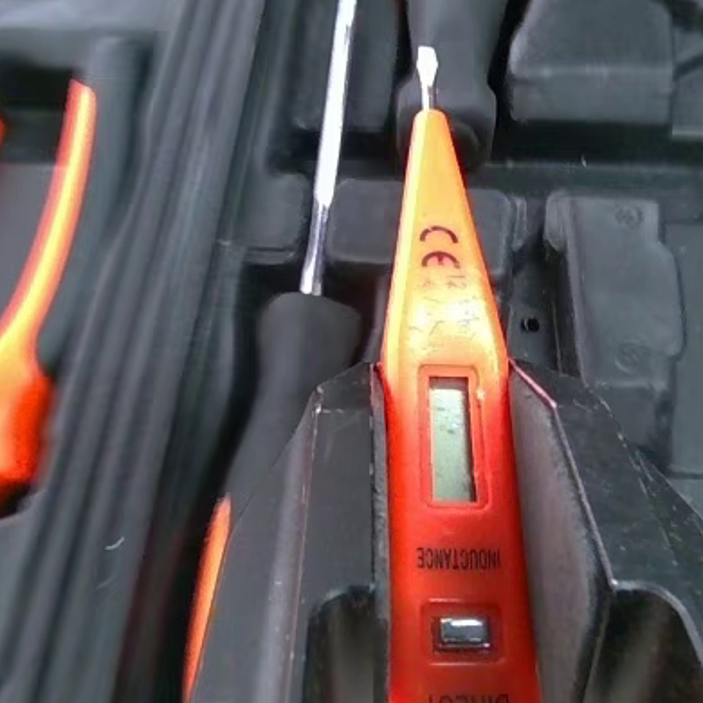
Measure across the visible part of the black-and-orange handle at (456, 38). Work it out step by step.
Physical size ≈ 1.9 cm
Edges: (409, 34), (497, 42)
Apparent size = √((497 − 409)² + (42 − 34)²) = 88 px
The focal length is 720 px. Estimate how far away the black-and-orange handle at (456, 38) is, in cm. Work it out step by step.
Distance = focal length × physical size ÷ apparent size = 720 × 1.9 ÷ 88 = 15.5 cm
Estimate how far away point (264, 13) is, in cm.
15.8
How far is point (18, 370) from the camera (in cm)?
12.5
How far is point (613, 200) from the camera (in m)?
0.13
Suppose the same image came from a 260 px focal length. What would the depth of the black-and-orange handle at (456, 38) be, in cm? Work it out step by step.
Distance = focal length × physical size ÷ apparent size = 260 × 1.9 ÷ 88 = 5.6 cm
